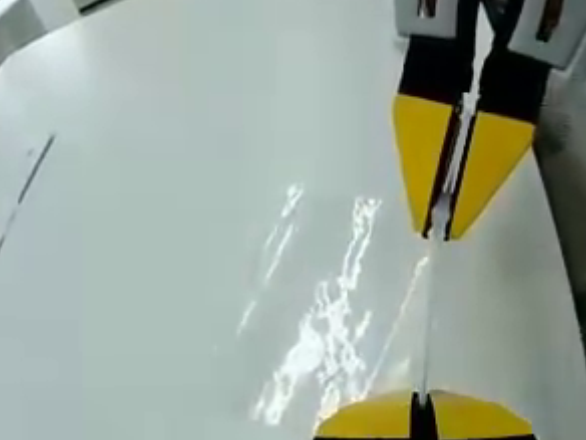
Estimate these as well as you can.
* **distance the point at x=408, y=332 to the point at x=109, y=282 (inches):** 10.0
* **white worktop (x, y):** x=101, y=314
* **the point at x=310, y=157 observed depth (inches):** 13.8
